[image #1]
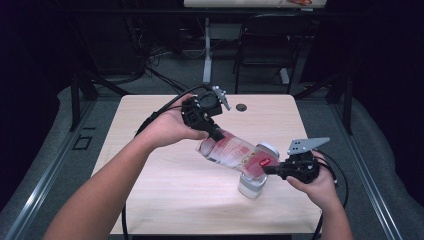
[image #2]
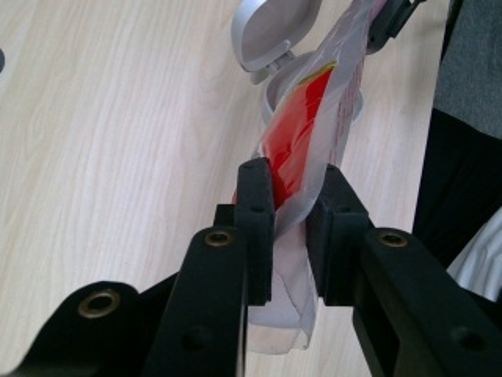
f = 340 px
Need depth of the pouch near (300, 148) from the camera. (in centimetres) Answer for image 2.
Approximately 9.5 cm.
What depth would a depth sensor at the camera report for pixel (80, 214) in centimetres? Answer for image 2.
Approximately 37.2 cm.
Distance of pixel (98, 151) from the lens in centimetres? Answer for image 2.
Approximately 38.1 cm.
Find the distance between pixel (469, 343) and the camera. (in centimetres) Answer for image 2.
Approximately 5.1 cm.
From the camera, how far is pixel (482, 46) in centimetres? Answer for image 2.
Approximately 98.0 cm.
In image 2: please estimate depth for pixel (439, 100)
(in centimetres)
Approximately 95.9 cm.
